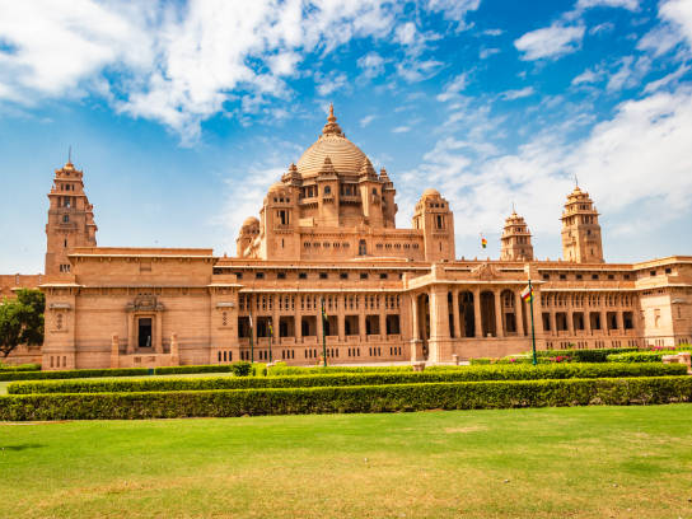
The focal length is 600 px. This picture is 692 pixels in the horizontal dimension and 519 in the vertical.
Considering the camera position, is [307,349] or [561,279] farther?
[561,279]

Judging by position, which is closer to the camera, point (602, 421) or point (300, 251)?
point (602, 421)

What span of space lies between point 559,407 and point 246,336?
42.3 meters

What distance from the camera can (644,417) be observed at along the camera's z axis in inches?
718

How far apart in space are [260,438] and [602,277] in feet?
219

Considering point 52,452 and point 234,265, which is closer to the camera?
point 52,452

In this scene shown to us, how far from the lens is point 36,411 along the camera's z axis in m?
20.5

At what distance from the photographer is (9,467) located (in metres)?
12.7

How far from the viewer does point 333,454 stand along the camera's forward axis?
13661 millimetres

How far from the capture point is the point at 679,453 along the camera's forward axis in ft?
43.7

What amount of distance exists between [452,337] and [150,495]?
1873 inches

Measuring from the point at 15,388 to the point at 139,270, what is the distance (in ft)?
106

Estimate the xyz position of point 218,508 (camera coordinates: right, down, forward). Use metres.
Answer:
(-2.12, 4.11, 9.89)

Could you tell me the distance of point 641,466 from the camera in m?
12.2

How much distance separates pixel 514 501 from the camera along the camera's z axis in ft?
32.9

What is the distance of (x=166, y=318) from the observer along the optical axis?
52766 millimetres

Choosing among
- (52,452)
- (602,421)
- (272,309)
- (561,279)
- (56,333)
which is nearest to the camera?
(52,452)

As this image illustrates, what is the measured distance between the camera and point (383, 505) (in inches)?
393

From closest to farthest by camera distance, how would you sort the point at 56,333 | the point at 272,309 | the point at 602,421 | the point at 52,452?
the point at 52,452
the point at 602,421
the point at 56,333
the point at 272,309

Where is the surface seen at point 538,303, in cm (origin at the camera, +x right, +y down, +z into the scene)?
(1806, 412, 5656)

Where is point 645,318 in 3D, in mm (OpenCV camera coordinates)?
(33182, 6563, 67005)

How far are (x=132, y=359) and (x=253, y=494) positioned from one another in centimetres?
4316

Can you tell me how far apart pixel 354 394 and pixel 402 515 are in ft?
38.7
